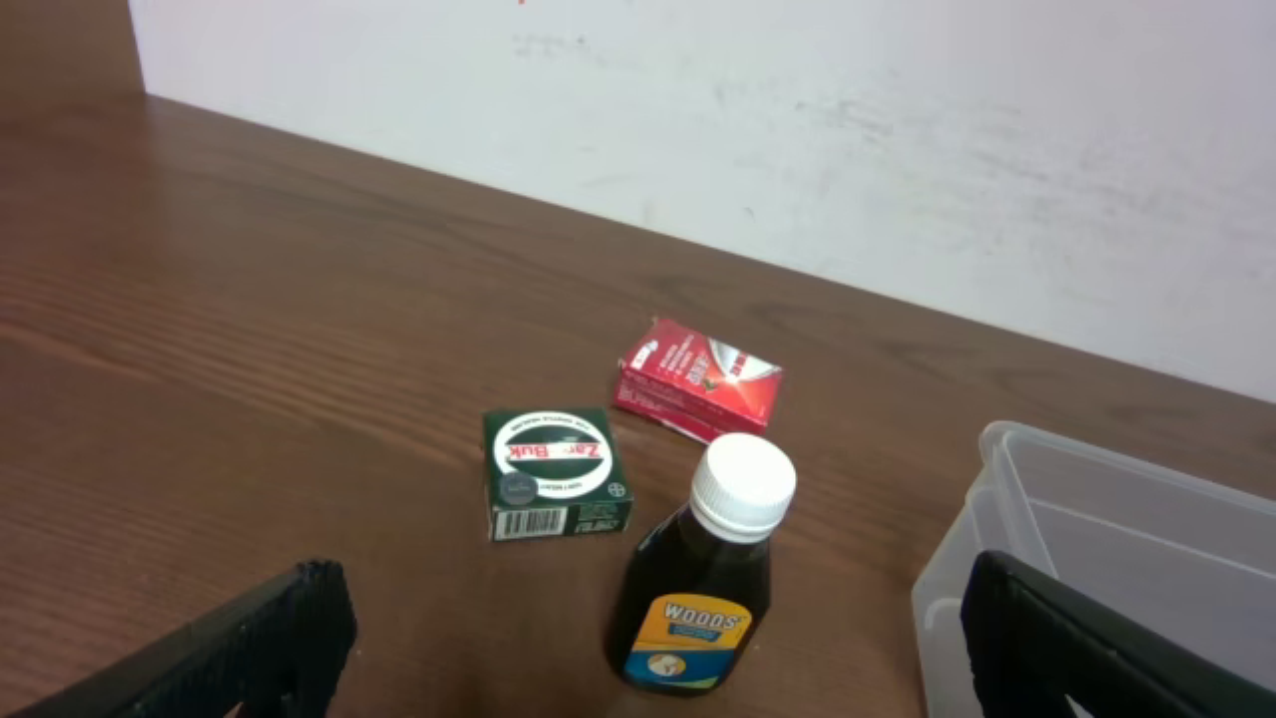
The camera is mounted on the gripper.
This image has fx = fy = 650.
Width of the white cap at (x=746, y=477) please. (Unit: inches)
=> 1 in
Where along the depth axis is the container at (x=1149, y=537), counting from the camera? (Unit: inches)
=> 12 in
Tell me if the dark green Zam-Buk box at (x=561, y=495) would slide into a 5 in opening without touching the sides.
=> yes
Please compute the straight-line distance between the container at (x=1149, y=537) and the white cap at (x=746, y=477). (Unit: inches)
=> 10 in
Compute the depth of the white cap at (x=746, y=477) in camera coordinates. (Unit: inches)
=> 8 in
